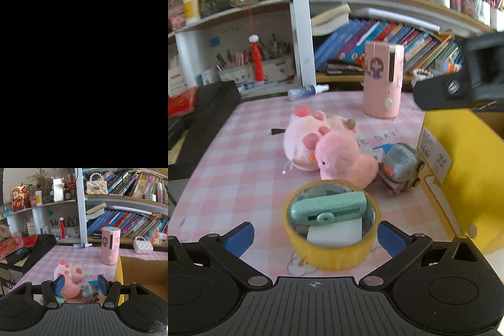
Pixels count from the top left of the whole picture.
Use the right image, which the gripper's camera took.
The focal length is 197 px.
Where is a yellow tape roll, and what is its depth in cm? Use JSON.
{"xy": [332, 246], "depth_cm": 15.1}
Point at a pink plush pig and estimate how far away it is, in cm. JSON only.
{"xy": [328, 147], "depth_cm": 19.8}
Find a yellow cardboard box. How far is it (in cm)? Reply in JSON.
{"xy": [473, 173], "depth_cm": 16.6}
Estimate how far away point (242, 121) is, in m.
0.44
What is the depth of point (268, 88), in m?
0.60
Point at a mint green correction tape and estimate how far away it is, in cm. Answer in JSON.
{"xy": [328, 208], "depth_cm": 17.3}
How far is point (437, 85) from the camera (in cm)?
6.3
